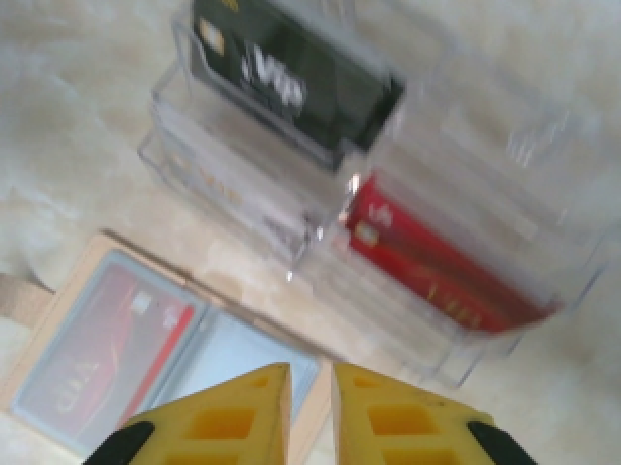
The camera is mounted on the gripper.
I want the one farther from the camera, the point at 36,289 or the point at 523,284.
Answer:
The point at 36,289.
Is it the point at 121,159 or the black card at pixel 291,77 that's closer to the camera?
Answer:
The black card at pixel 291,77.
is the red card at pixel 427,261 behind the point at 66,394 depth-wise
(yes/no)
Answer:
No.
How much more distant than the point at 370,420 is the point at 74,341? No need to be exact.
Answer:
~0.14 m.
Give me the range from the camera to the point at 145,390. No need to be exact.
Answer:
~0.20 m.
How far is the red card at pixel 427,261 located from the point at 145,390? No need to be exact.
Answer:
~0.16 m.
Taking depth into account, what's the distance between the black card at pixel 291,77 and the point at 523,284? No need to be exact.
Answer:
~0.12 m.
